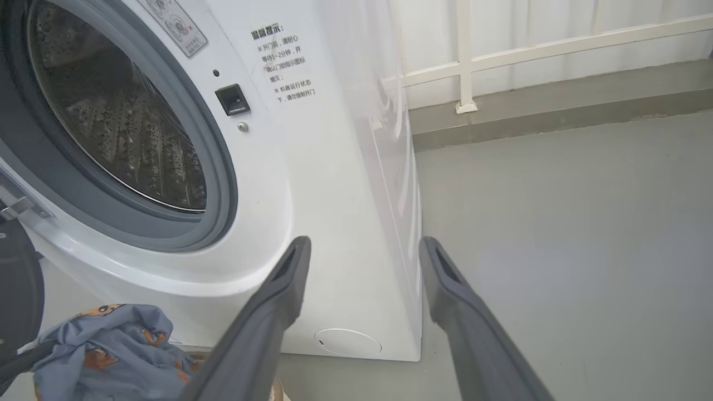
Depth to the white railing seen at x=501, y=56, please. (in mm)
800
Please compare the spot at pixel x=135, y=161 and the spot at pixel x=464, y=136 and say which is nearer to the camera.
spot at pixel x=135, y=161
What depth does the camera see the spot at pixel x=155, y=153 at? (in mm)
548
